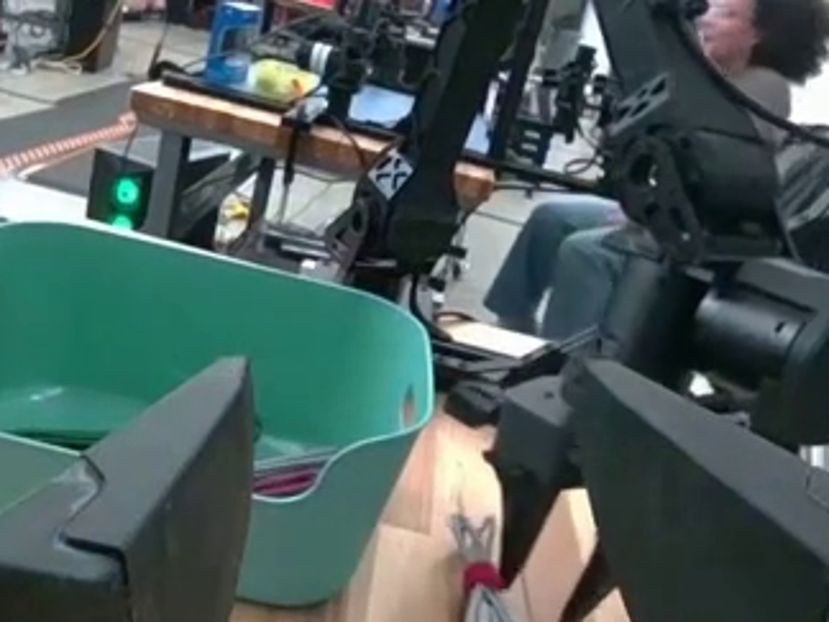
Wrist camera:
<question>how far left-right is the red strap located at (x=484, y=574) relative to the hand
Answer in centimetres. A rough figure will do.</question>
<answer>Right by 6 centimetres</answer>
<question>To aim straight at the red strap located at (x=484, y=574), how far up or down in the end effector's frame should the gripper travel? Answer in centimetres. A rough figure will do.</question>
<answer>Down by 27 centimetres</answer>
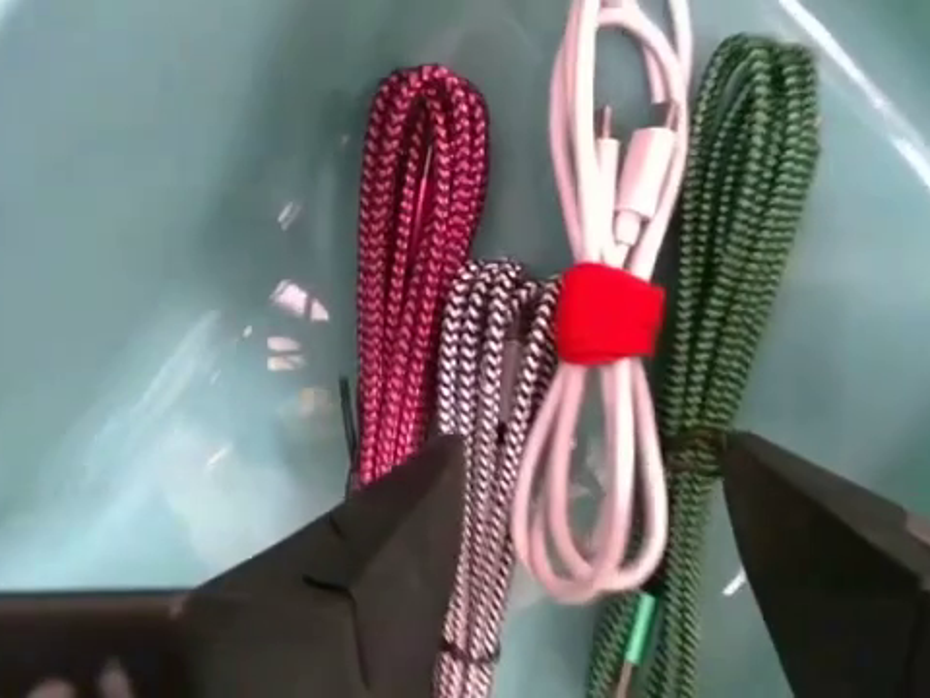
<question>how far left-right is the teal bin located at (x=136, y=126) relative to the hand
Answer in centimetres. A rough figure will do.</question>
<answer>Left by 9 centimetres</answer>
<question>To aim straight at the teal bin, how far up or down in the end effector's frame should the gripper travel? Answer in centimetres. A rough figure will do.</question>
<answer>Up by 5 centimetres</answer>
